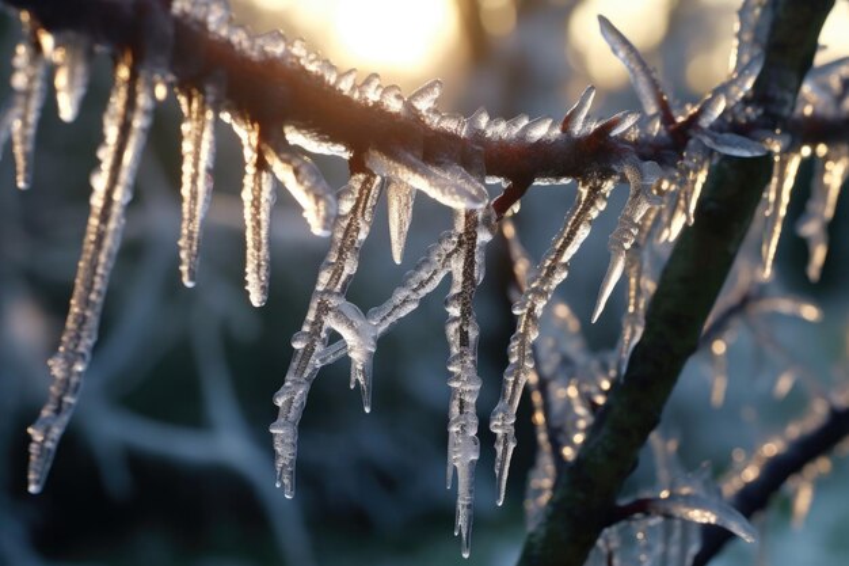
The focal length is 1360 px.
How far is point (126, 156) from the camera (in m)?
0.28
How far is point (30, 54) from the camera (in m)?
0.27
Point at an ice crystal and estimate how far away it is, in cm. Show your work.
Position in the image: (94, 259)
Opposite edges: (37, 492), (139, 68)
Apparent size = sqrt((139 - 37)^2 + (492 - 68)^2) = 436 px
Real size: about 9.5 cm
Distance = focal length * real size / apparent size = 1360 * 9.5 / 436 = 29.6 cm
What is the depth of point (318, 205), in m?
0.28
